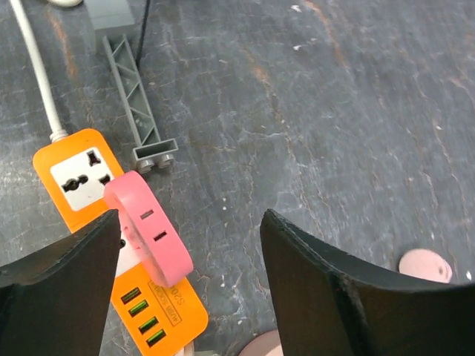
Advance the TCP 0.6 inches along its approach direction: would it remain short of the round pink socket at [423, 265]? Return a boolean.
true
Should the TCP slide left or right to align with the round pink socket at [423, 265]? Tell me briefly.
From what I can see, right.
